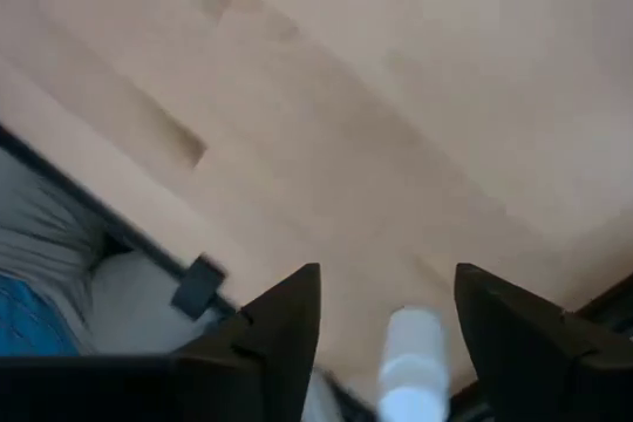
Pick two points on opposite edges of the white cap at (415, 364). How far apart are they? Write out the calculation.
Physical span ≈ 3.9 cm
Endpoints: (382, 364), (447, 364)
Span in pixels = 447 − 382 = 65 px
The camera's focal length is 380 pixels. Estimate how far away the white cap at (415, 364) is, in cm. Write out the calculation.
Depth = focal length × physical span ÷ span in pixels = 380 × 3.9 ÷ 65 = 22.8 cm
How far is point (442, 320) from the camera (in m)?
0.269
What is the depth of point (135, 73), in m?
0.238
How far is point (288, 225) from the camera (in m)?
0.262
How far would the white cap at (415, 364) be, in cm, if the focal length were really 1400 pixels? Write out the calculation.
Depth = focal length × physical span ÷ span in pixels = 1400 × 3.9 ÷ 65 = 84.0 cm
